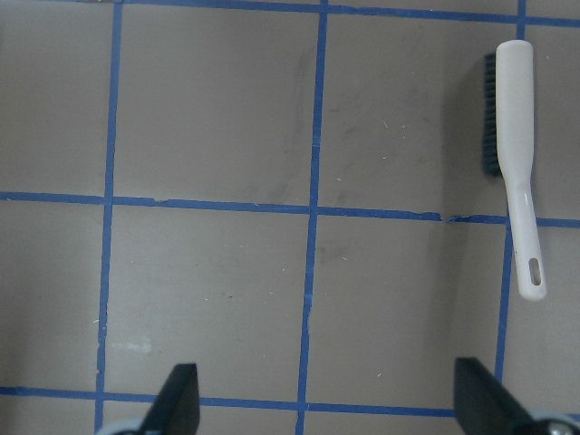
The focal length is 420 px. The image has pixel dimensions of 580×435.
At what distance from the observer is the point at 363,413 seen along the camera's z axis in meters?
0.513

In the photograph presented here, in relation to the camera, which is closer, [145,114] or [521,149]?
[521,149]

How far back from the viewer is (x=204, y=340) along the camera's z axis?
1.665 feet

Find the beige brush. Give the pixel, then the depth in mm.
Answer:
[515,136], 448 mm

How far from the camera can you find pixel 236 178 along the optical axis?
500 mm

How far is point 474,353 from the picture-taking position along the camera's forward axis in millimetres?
511

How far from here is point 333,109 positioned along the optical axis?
0.497m

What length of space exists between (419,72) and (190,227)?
326mm

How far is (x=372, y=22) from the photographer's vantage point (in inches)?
19.39

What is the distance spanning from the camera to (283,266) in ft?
1.656

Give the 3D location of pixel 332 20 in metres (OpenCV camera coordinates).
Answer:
(0.048, -0.233, 0.492)

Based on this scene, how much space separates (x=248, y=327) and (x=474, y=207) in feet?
1.007

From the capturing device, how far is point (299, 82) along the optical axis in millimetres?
496

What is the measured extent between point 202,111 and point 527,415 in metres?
0.457

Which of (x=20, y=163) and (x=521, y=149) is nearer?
(x=521, y=149)

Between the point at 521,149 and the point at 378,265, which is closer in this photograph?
the point at 521,149

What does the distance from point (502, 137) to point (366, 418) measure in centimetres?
36.3

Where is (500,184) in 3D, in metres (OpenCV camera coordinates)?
(0.250, -0.042, 0.502)
